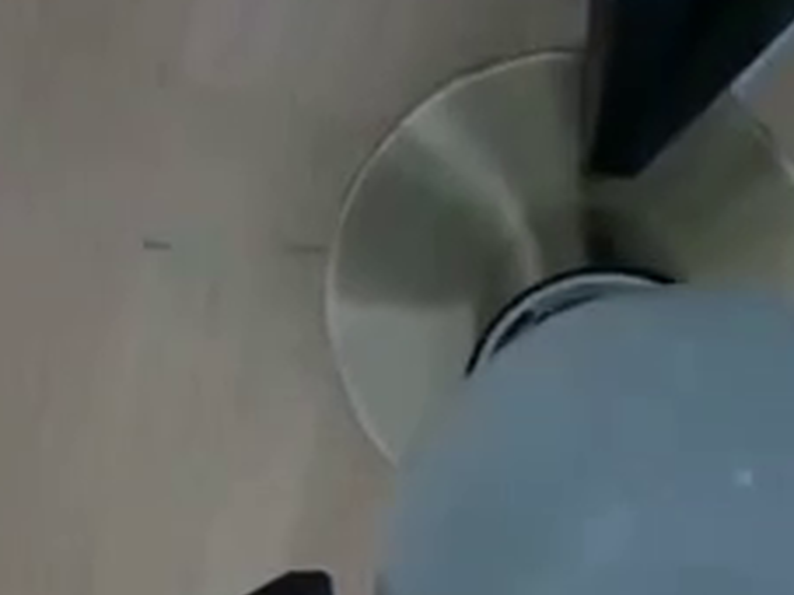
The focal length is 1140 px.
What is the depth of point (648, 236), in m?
0.229
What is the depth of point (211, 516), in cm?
24.3
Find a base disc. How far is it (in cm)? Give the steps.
Location: (473, 218)
Opposite edges: (326, 302), (775, 144)
Span in the image = √((775 - 326)² + (302 - 144)²) = 476 px
Actual span ≈ 9.5 cm
Depth = focal length · actual span / span in the image = 1140 · 9.5 / 476 = 22.8 cm
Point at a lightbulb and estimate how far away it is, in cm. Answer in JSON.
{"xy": [708, 589], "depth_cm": 9.9}
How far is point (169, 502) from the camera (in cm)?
24.2
